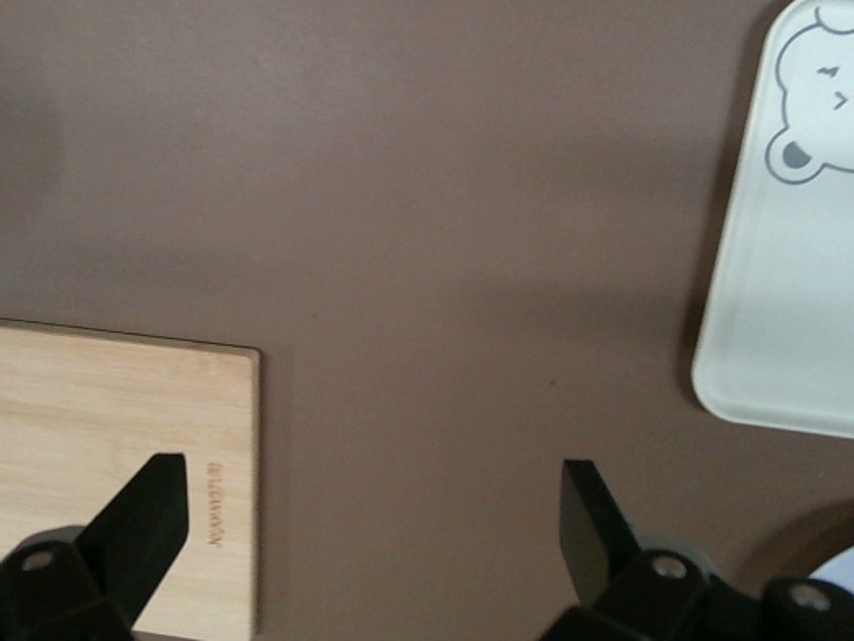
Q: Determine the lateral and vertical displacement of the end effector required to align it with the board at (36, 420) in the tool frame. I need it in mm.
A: The alignment correction needed for the board at (36, 420) in the gripper frame is 264 mm left and 83 mm down.
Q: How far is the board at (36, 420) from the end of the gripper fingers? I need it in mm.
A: The board at (36, 420) lies roughly 397 mm from the fingertips.
